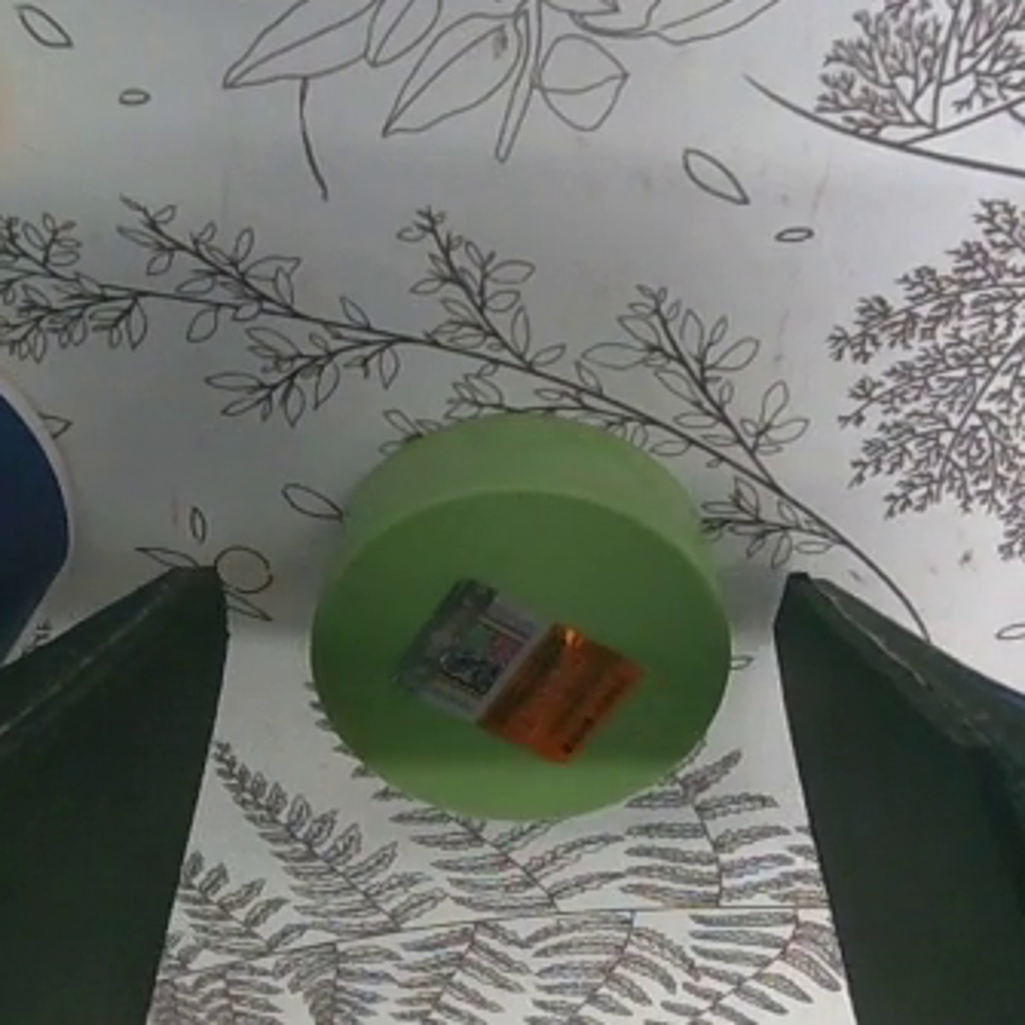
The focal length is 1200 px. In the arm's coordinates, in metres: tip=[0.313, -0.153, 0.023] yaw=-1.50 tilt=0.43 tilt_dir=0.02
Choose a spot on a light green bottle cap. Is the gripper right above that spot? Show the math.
Light green bottle cap: pixel (521, 610)
Spot straight below the gripper: (500, 605)
Gap right in the picture ≈ 0.002 m
Gap up in the picture ≈ 0.007 m
Picture right, in the arm's axes = (cos(yaw), sin(yaw)) = (cos(-1.50), sin(-1.50)) = (0.071, -0.997)
Picture up, in the arm's axes = (-sin(yaw), cos(yaw)) = (0.997, 0.071)
Move = gap right × picture right + gap up × picture up = 0.002 × (0.071, -0.997) + 0.007 × (0.997, 0.071) = (0.007, -0.001) m
Target = tip + move = (0.313, -0.153) + (0.007, -0.001) = (0.320, -0.154) m
Distance to move = √(0.007² + (-0.001)²) = 0.007 m
Lined up (within 0.02 m)? 0.007 < 0.02, so yes
